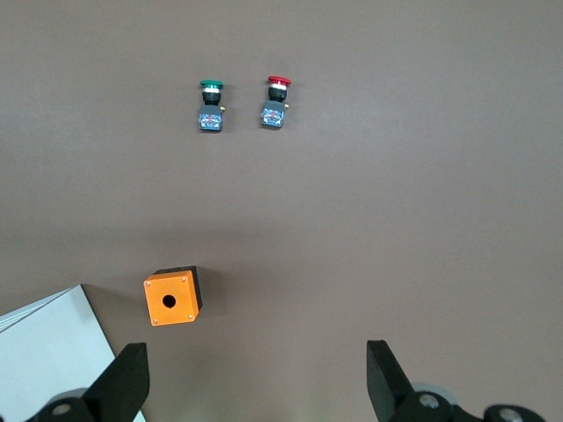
Q1. What's the distance from my viewpoint to the green button located at (210, 107)?
A1. About 60.0cm.

Q2. Taking 200cm as the threshold, is pixel (90, 247) beyond it from the camera?
A2. No.

Q3. Where along the depth axis is pixel (415, 204), counting from the camera?
A3. About 64.4cm.

Q4. How far is pixel (67, 171) located from the green button located at (210, 107)?
A4. About 27.6cm.

Q5. quick check: pixel (363, 324) or pixel (82, 421) closer to cam?
A5. Pixel (82, 421).

Q6. Give me the depth of pixel (67, 171).
A6. About 64.1cm.

